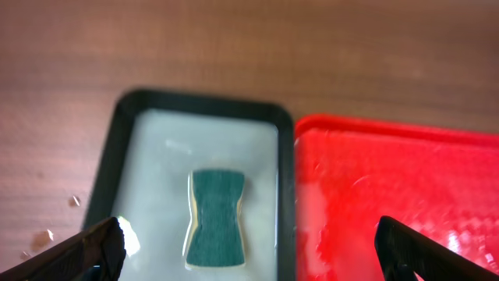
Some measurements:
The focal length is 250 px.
<question>How far in front of the tool tip does the red tray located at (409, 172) sit along the approach axis, ignoring sideways offset (centimeters)? Round it.</question>
<answer>19 cm</answer>
<question>20 cm forward along the gripper axis — would that still leave it short of the sponge? (Y/N)</question>
<answer>N</answer>
